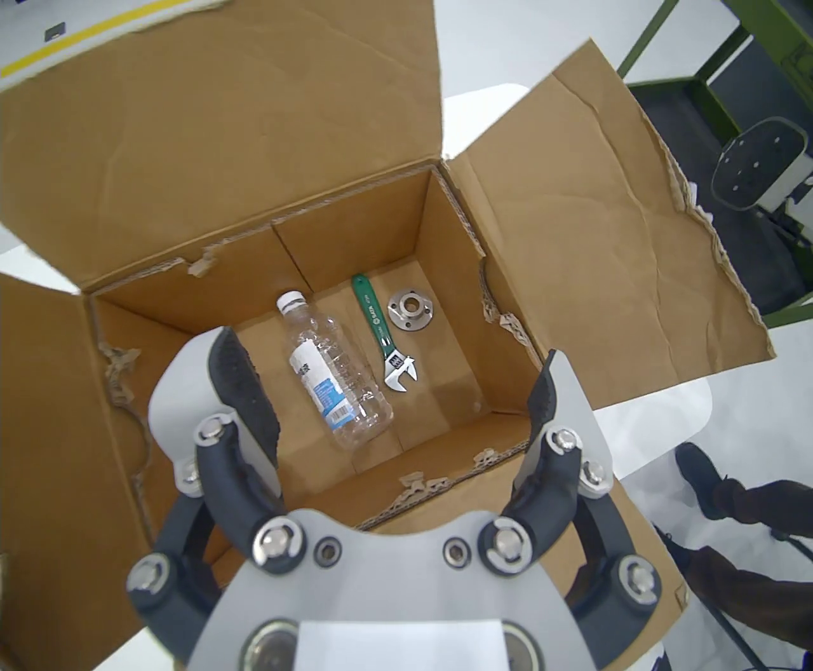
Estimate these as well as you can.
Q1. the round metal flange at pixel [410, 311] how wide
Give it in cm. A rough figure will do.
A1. Best guess: 6 centimeters.

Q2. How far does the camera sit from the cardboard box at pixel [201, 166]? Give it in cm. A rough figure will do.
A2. The cardboard box at pixel [201, 166] sits about 20 centimeters away.

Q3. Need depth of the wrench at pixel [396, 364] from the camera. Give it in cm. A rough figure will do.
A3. It's about 37 centimeters away.

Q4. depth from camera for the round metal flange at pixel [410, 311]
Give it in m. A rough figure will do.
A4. 0.39 meters, roughly.

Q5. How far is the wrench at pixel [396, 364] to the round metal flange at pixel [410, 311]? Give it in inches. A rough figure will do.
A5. My estimate is 3 inches.

